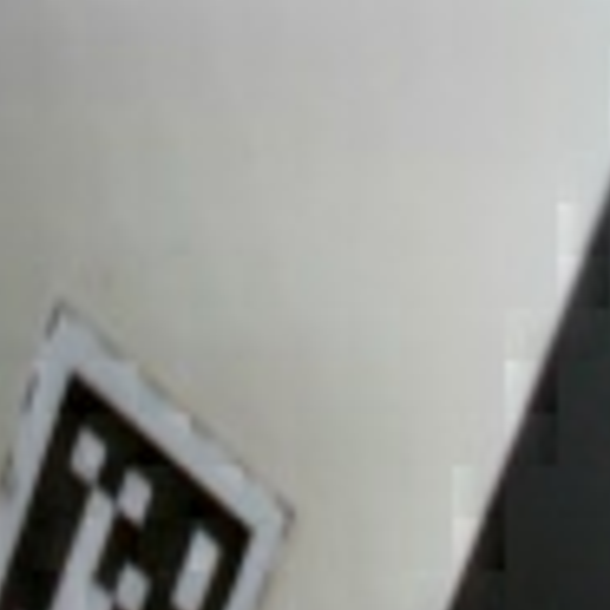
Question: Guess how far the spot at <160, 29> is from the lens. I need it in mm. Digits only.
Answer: 89

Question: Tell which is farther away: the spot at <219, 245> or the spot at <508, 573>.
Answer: spot at <508, 573>

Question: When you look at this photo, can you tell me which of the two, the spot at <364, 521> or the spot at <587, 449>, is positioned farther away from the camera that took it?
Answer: spot at <587, 449>

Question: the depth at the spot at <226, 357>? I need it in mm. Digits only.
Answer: 95

